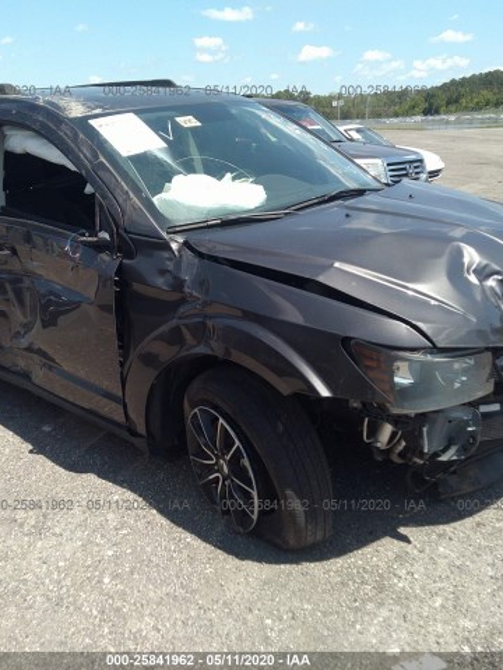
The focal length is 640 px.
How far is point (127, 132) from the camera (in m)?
3.117
